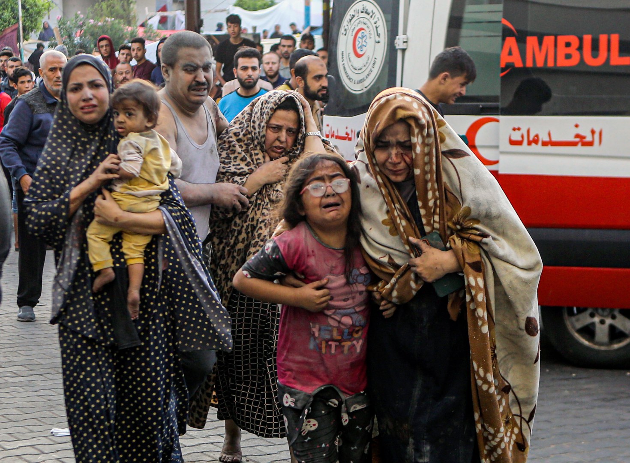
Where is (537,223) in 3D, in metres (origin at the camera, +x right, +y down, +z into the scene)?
(1.42, -0.05, 5.38)

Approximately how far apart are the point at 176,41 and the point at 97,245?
1.19m

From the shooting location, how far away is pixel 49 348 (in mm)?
6242

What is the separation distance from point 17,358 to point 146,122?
3.40m

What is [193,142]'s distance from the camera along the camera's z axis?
3832 mm

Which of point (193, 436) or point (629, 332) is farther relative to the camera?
point (629, 332)

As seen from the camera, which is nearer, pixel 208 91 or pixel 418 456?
pixel 418 456

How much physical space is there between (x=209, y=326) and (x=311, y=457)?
68cm

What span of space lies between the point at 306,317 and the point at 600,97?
3014 millimetres

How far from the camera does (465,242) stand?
2766 mm

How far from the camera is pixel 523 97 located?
5.31 m

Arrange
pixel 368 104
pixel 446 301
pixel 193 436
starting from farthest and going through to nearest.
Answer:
1. pixel 368 104
2. pixel 193 436
3. pixel 446 301

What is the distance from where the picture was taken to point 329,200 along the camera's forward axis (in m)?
2.89

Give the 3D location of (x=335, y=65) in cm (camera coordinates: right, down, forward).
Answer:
(17, -135, 688)

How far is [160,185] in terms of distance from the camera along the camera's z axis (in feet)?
10.5

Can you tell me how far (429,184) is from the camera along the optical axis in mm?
2736

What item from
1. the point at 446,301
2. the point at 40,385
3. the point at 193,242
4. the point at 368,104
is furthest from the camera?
the point at 368,104

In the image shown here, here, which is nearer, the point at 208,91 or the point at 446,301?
the point at 446,301

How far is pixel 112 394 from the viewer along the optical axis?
321 centimetres

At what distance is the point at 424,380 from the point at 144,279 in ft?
3.74

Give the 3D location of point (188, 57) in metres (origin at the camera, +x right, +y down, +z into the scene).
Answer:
(-0.57, -0.79, 3.82)

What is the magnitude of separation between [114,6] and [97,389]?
32150mm

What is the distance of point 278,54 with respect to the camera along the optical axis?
1245 centimetres
